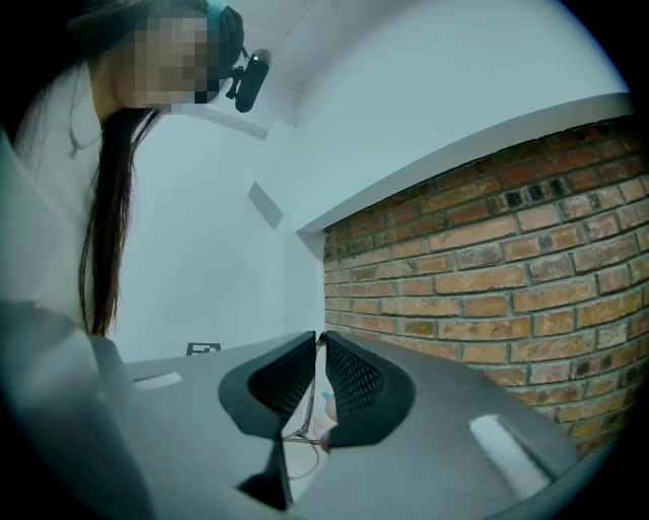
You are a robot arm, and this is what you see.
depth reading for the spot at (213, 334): 0.50 m
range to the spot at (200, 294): 0.51 m
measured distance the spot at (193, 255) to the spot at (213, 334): 0.34 m
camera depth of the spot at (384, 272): 0.49 m
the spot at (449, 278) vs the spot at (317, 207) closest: the spot at (449, 278)
